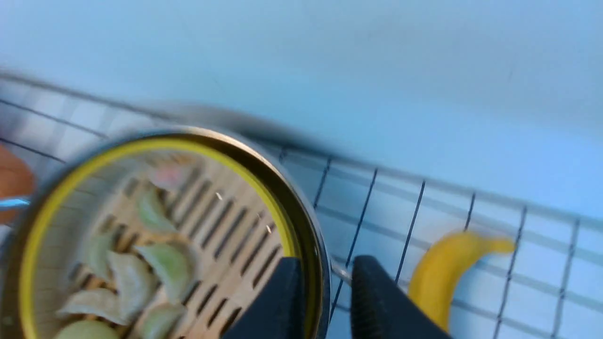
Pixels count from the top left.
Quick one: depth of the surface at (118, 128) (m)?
Roughly 0.469 m.
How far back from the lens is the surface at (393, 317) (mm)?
83 mm or so.
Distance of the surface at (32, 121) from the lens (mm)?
Around 484 mm.
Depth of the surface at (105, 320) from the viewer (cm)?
The depth is 34.1 cm.
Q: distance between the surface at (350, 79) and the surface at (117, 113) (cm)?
Around 30.1 cm.
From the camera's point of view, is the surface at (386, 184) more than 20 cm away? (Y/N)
Y.
